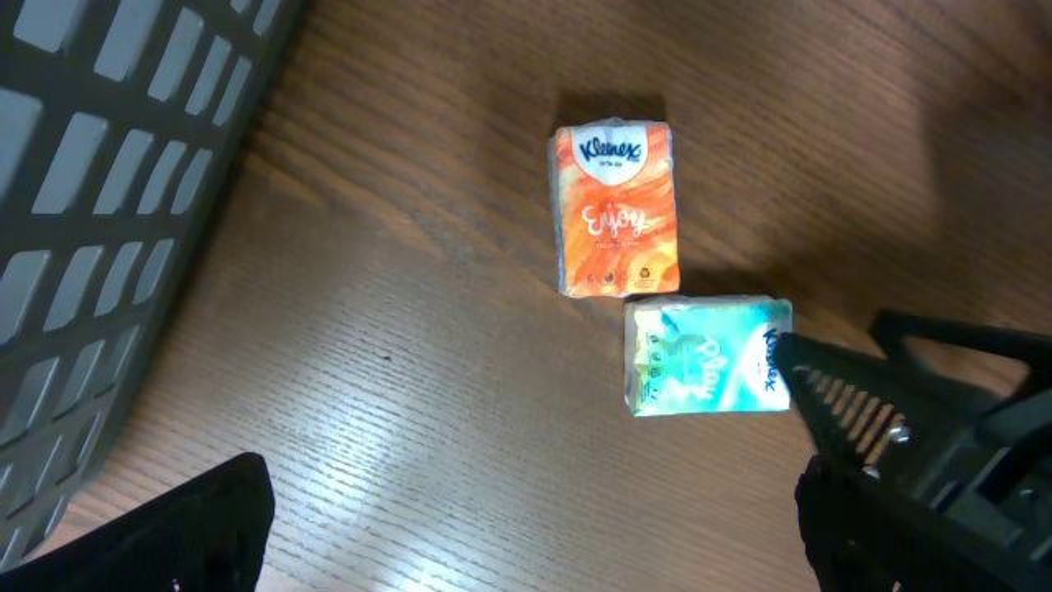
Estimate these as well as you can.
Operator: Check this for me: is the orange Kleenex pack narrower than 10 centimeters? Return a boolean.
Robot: True
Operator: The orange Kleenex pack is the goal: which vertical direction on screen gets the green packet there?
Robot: up
